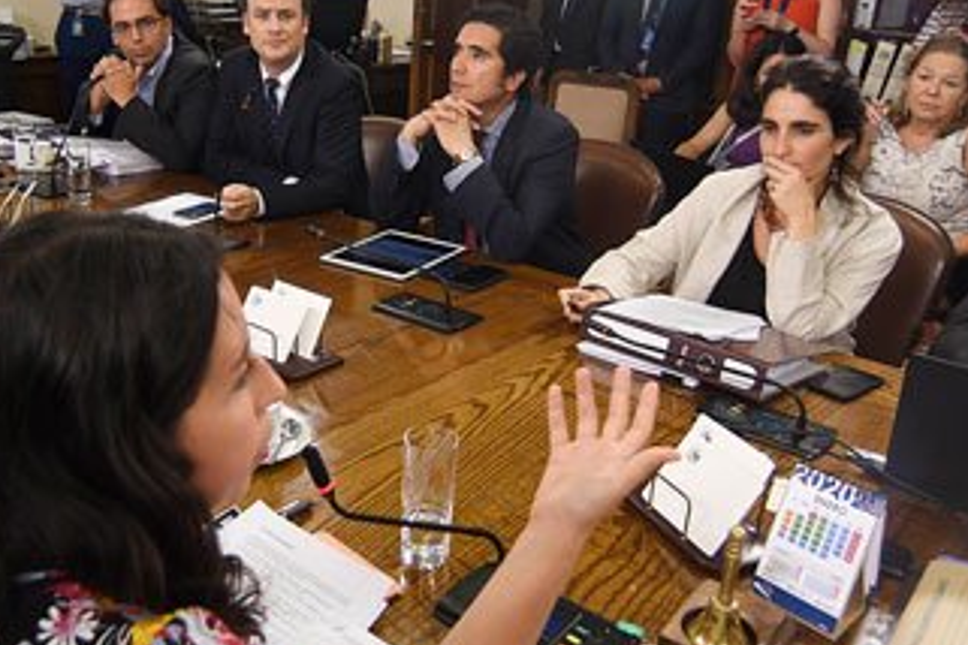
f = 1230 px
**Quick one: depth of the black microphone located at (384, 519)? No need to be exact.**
1.2 metres.

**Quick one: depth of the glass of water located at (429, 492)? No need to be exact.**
1.2 metres.

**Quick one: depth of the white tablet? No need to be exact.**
2.1 metres.

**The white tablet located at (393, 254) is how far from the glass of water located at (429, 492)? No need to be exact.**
Roughly 0.9 metres in a straight line.

